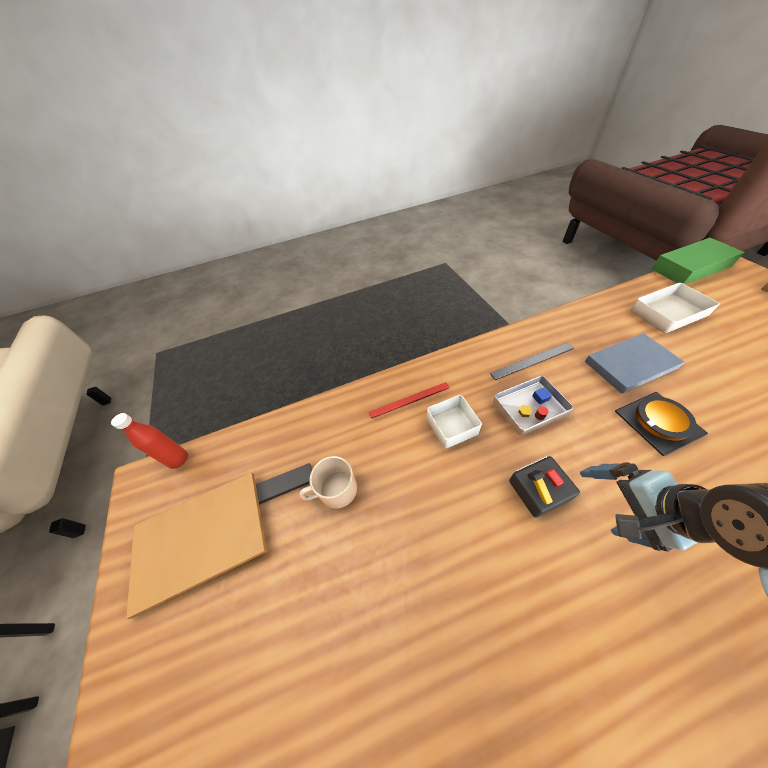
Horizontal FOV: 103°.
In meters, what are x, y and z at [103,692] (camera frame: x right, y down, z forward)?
(-0.531, 0.584, 0.578)

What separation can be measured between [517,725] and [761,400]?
1.018m

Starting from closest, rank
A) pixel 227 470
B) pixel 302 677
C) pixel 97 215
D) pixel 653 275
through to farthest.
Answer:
pixel 302 677 < pixel 227 470 < pixel 653 275 < pixel 97 215

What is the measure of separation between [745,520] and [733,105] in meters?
4.878

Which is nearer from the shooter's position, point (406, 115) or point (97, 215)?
point (97, 215)

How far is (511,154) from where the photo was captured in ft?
12.629

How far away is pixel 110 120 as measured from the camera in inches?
95.09

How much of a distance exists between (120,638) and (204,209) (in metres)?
3.556

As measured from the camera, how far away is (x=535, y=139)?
3.828 metres

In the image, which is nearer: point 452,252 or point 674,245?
point 674,245

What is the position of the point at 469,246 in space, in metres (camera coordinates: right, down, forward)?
(0.888, -1.428, 3.168)

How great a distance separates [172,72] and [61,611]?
142.42 inches

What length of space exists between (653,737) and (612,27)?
5571 mm

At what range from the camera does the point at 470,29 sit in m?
2.843

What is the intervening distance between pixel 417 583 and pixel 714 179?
142.23 inches

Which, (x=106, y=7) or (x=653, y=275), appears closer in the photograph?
(x=653, y=275)

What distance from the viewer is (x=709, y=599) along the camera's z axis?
589mm

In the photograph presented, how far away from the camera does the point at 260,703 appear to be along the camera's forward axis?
551 mm

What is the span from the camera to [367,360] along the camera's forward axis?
7.453ft

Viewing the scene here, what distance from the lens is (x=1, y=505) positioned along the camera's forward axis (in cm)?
126.2

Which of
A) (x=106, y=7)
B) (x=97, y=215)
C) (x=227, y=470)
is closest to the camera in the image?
(x=227, y=470)

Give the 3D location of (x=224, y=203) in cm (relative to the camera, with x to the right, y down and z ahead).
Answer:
(-161.2, -182.5, 308.4)

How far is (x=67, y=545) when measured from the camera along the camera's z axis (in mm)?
1653
